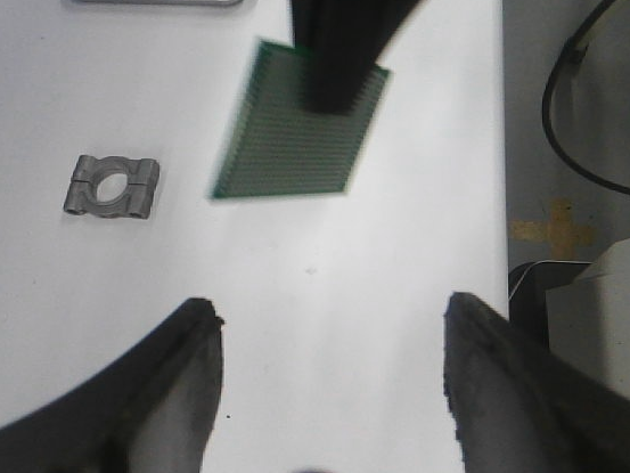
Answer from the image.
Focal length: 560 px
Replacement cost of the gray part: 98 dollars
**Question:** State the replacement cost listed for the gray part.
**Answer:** The replacement cost listed for the gray part is 98 dollars.

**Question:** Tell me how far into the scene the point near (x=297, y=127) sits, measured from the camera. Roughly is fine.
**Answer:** 13cm

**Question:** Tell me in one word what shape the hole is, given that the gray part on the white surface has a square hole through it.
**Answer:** Round

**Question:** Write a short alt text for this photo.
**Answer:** A dark gripper hovers over a white surface with a gray part resting on it.

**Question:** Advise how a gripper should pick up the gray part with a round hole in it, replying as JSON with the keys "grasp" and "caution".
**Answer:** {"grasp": "close the jaws on two opposite outer sides of the part", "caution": "approach slowly so the part doesn't slide on the smooth surface"}

